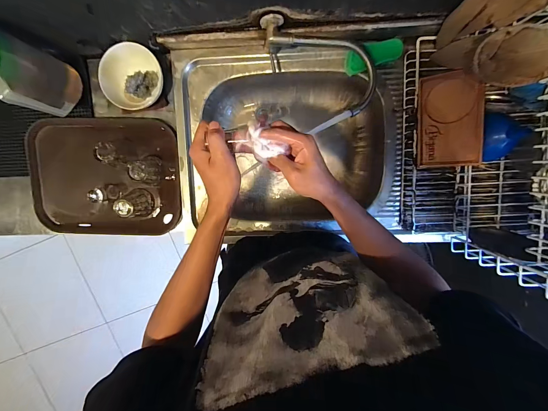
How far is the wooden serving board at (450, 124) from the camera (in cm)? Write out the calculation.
Endpoints: (452, 71), (452, 166)
Actual span ≈ 20.7 cm
Span in pixels = 166 − 71 = 95 px
Focal length ≈ 270 px
Distance from the camera = focal length × actual span / span in pixels = 270 × 20.7 / 95 = 58.8 cm
